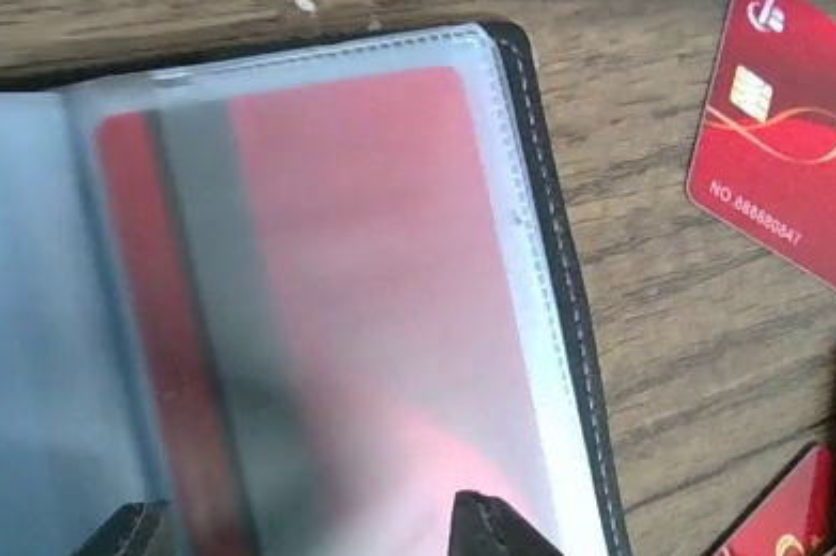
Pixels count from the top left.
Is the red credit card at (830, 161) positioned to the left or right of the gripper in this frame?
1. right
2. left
1.

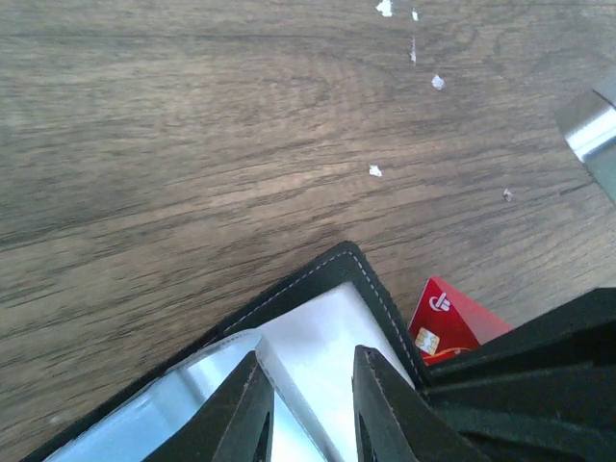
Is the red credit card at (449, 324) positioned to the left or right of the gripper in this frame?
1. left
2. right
2.

